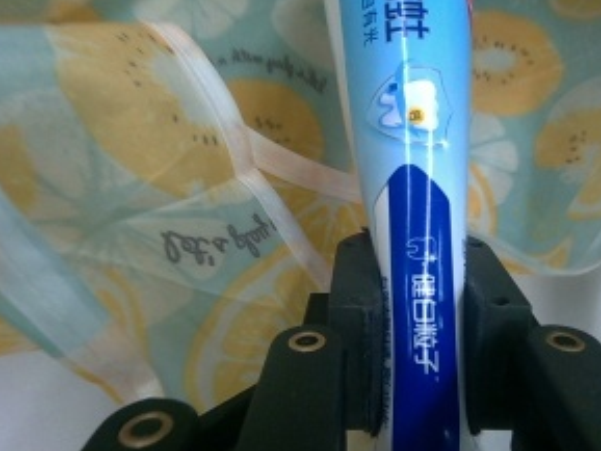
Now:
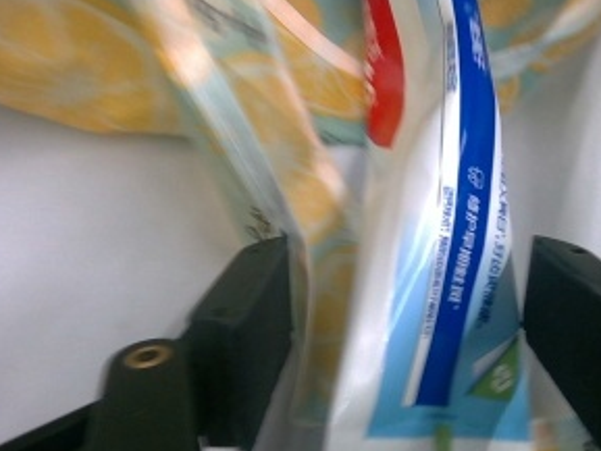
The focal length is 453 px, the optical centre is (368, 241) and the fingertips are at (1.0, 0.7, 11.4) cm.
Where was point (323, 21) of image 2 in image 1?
[329, 150]
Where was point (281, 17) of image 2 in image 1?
[274, 170]
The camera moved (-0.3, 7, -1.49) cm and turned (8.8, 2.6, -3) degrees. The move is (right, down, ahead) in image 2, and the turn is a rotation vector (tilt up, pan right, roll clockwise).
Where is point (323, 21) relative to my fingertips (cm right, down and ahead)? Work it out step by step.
Same point in image 1: (329, 150)
Lens distortion: small
Without the rotation = (329, 150) rotated by (-8.8, -2.6, 3) degrees = (312, 218)
Parallax in y = 218 − 21 = 197 px
Pixels from centre = 218 − 241 = -23 px
Depth = (focal length × move down − pixels from centre × move ahead) / parallax = (453 × 7 − (-23) × (-1.49)) / 197 = (3171 − 34.27) / 197 = 3136.73 / 197 = 15.9 cm
Right of the camera = (x − centre x) × depth / focal length = (323 − 368) × 15.9 / 453 = -1.6 cm
Down from the camera = (y − centre y) × depth / focal length = (21 − 241) × 15.9 / 453 = -7.7 cm
Offset = (right, down, depth) − fingertips = (-1.6, -7.7, 15.9) − (1.0, 0.7, 11.4) = (-2.6, -8.4, 4.5) cm
Would closing now pinch that exact spot? no
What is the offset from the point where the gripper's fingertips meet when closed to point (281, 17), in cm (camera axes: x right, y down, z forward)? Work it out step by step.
Same point in image 1: (274, 170)
Lens distortion: small
Without the rotation = (274, 170) rotated by (-8.8, -2.6, 3) degrees = (256, 234)
Parallax in y = 234 − 17 = 217 px
Pixels from centre = 234 − 241 = -7 px
Depth = (focal length × move down − pixels from centre × move ahead) / parallax = (453 × 7 − (-7) × (-1.49)) / 217 = (3171 − 10.43) / 217 = 3160.57 / 217 = 14.6 cm
Right of the camera = (x − centre x) × depth / focal length = (281 − 368) × 14.6 / 453 = -2.8 cm
Down from the camera = (y − centre y) × depth / focal length = (17 − 241) × 14.6 / 453 = -7.2 cm
Offset = (right, down, depth) − fingertips = (-2.8, -7.2, 14.6) − (1.0, 0.7, 11.4) = (-3.8, -7.9, 3.2) cm
Would closing now pinch that exact spot? no
